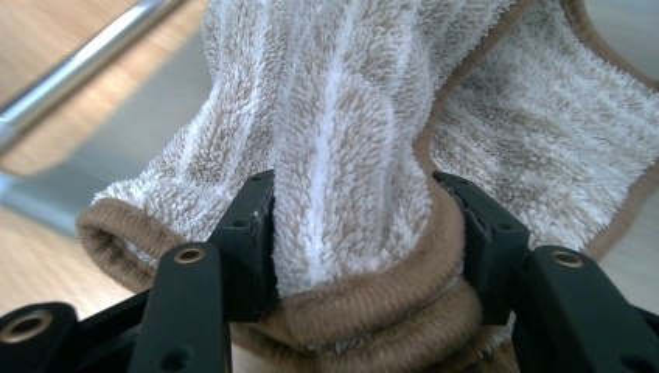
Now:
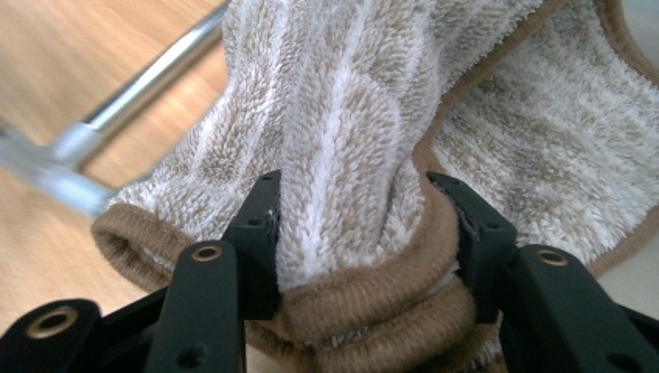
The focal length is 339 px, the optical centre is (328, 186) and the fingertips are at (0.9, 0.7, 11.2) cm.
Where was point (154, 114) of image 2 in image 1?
[70, 106]
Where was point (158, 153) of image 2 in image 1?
[73, 145]
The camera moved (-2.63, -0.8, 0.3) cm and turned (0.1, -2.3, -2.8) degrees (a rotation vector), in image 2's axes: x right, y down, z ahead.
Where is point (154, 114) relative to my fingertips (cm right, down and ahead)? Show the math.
Same point in image 1: (70, 106)
Lens distortion: small
With the camera's turn undone = (70, 106) rotated by (-0.1, 2.3, 2.8) degrees = (95, 97)
Shift in x = 95 − 154 = -59 px
Pixels from centre = 95 − 328 = -233 px
Depth = (focal length × move right − pixels from centre × move ahead) / shift = (339 × (-2.63) − (-233) × 0.3) / (-59) = (-891.57 − (-69.9)) / (-59) = -821.67 / (-59) = 13.9 cm
Right of the camera = (x − centre x) × depth / focal length = (154 − 328) × 13.9 / 339 = -7.1 cm
Down from the camera = (y − centre y) × depth / focal length = (114 − 186) × 13.9 / 339 = -3.0 cm
From the fingertips = (right, down, depth) − fingertips = (-7.1, -3.0, 13.9) − (0.9, 0.7, 11.2) = (-8.0, -3.7, 2.7) cm
If I closed now, would that point be between the fingertips? no
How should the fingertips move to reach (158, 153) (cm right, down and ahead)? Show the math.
Same point in image 1: (73, 145)
Lens distortion: small
With the camera's turn undone = (73, 145) rotated by (-0.1, 2.3, 2.8) degrees = (96, 135)
Shift in x = 96 − 158 = -62 px
Pixels from centre = 96 − 328 = -232 px
Depth = (focal length × move right − pixels from centre × move ahead) / shift = (339 × (-2.63) − (-232) × 0.3) / (-62) = (-891.57 − (-69.6)) / (-62) = -821.97 / (-62) = 13.3 cm
Right of the camera = (x − centre x) × depth / focal length = (158 − 328) × 13.3 / 339 = -6.7 cm
Down from the camera = (y − centre y) × depth / focal length = (153 − 186) × 13.3 / 339 = -1.3 cm
From the fingertips = (right, down, depth) − fingertips = (-6.7, -1.3, 13.3) − (0.9, 0.7, 11.2) = (-7.6, -2.0, 2.1) cm
If I closed now, would that point be between the fingertips? no
